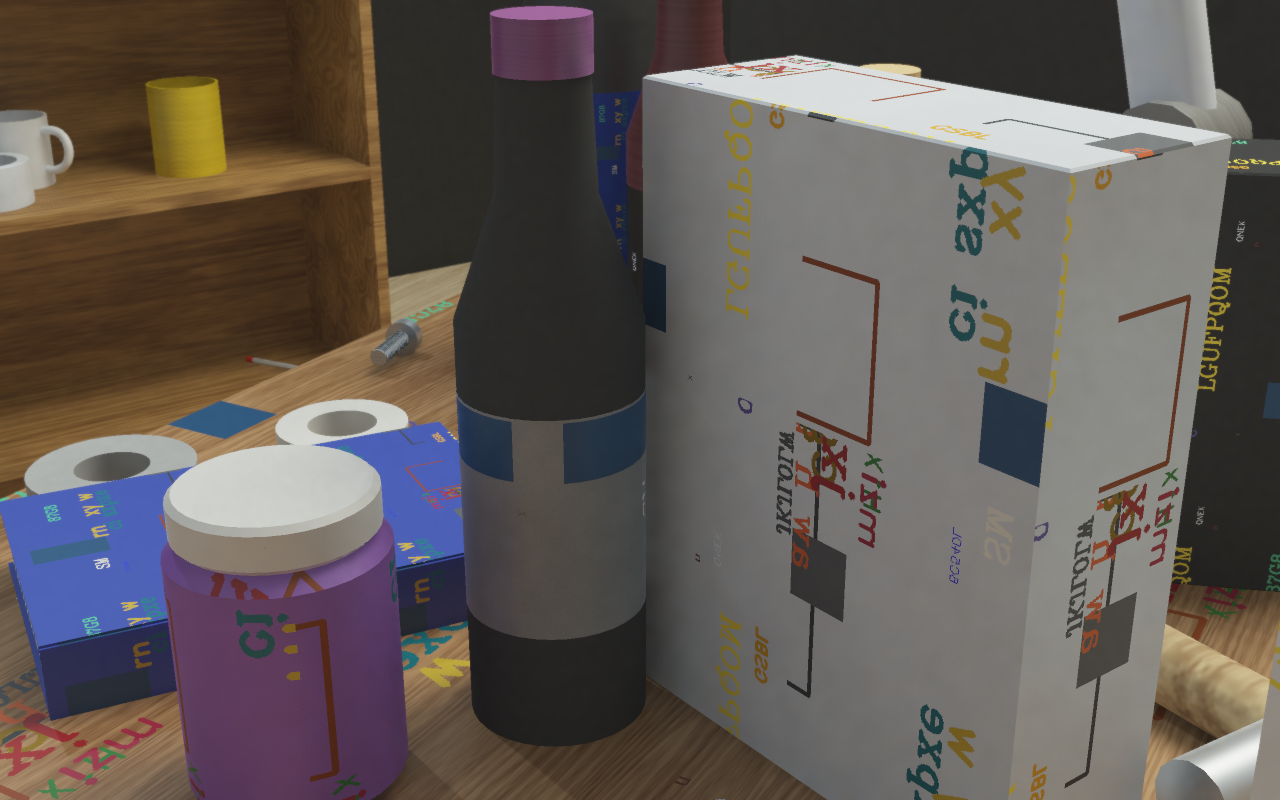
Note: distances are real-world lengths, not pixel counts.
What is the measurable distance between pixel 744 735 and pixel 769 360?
0.434 feet

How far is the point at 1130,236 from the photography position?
375 millimetres

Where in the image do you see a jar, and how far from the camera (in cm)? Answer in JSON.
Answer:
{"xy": [285, 626], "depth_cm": 43.8}

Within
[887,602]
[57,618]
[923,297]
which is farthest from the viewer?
[57,618]

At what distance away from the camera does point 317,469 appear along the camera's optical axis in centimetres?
46.7

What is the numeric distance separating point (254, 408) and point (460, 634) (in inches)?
10.29

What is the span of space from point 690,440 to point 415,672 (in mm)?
139

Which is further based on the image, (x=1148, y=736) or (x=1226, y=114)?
(x=1226, y=114)

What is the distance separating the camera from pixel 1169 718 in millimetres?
523

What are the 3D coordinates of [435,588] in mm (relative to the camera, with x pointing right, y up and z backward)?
(-76, -70, -575)

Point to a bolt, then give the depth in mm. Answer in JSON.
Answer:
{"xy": [397, 341], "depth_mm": 846}

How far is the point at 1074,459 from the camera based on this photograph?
0.388 m

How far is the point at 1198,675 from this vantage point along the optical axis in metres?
0.506

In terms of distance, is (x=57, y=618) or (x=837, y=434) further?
(x=57, y=618)

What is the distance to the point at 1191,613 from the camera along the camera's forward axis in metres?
0.590

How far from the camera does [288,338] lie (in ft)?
7.174

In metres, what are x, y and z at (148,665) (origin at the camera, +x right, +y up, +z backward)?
(-0.168, -0.091, -0.533)

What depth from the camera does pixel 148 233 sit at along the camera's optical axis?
202.3cm

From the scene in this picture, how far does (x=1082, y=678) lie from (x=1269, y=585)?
22.1cm
